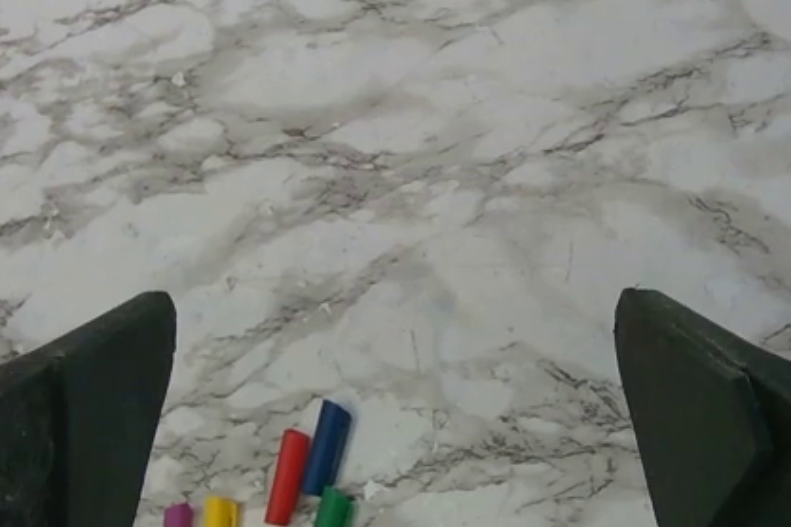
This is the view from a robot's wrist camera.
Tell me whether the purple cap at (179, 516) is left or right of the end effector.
Left, I think.
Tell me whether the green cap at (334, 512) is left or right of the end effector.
Left, I think.
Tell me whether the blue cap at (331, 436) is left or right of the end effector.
Left, I think.
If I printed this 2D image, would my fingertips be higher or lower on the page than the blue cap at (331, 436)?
The fingertips are higher in the 2D image.
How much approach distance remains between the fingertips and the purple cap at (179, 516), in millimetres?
Roughly 30 mm.
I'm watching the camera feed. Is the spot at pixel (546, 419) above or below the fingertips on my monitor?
In the image, the spot at pixel (546, 419) is below the fingertips.
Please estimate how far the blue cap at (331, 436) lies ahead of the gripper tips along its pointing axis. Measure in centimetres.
5.5 cm in the pointing direction.
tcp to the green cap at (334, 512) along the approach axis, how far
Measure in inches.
Still 0.9 in.
